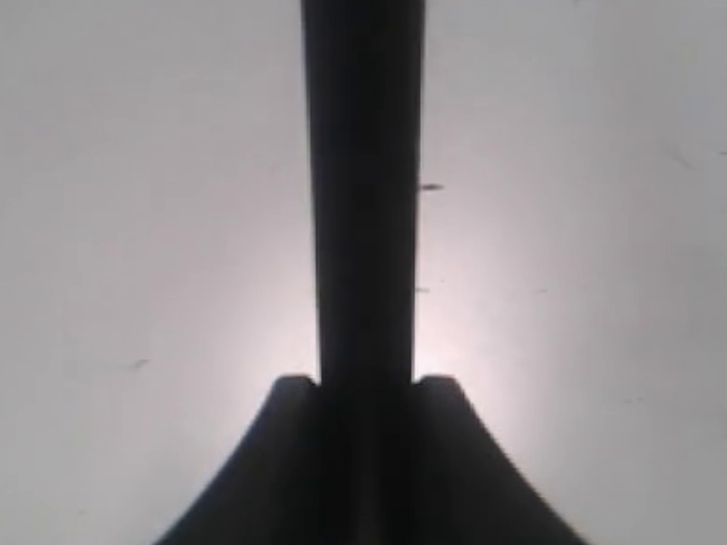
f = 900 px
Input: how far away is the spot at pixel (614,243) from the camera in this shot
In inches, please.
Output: 7.6
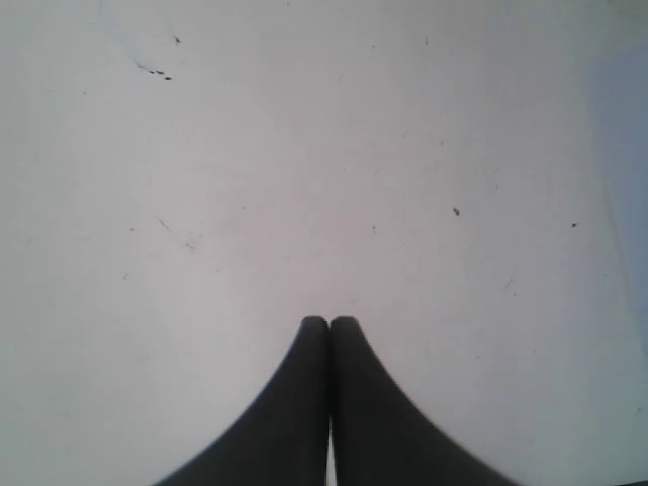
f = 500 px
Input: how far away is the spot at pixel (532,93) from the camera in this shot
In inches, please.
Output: 8.7
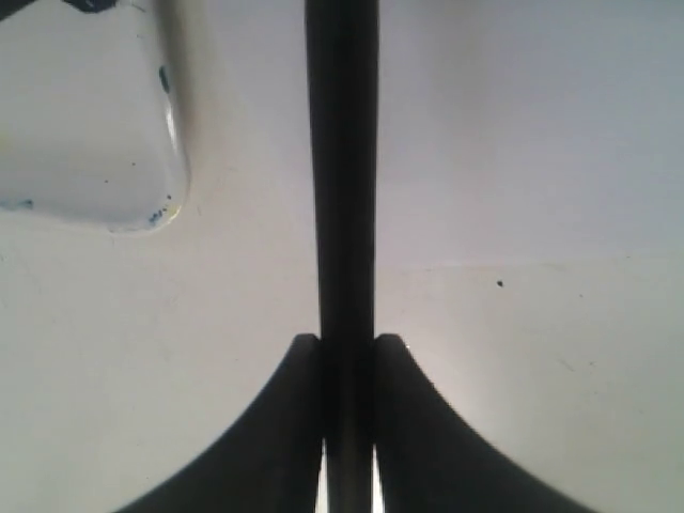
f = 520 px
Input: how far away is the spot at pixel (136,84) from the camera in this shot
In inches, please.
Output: 5.7
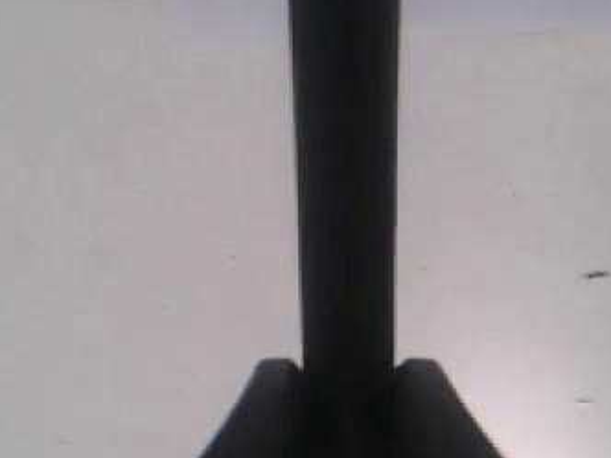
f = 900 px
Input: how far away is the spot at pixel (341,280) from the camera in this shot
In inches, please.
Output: 3.8
